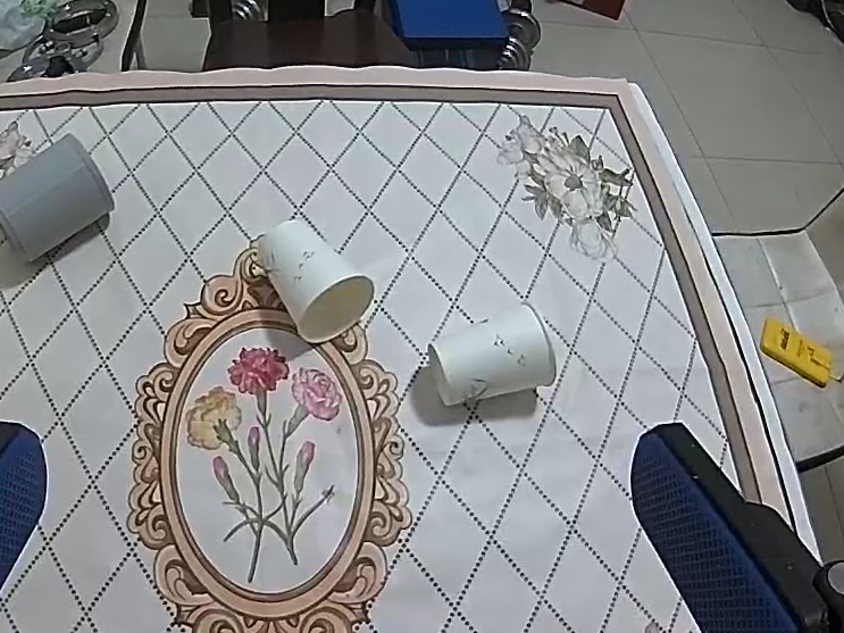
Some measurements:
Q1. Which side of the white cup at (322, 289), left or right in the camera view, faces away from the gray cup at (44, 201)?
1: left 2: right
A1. 2

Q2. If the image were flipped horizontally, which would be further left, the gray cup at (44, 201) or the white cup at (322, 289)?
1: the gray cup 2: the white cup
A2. 2

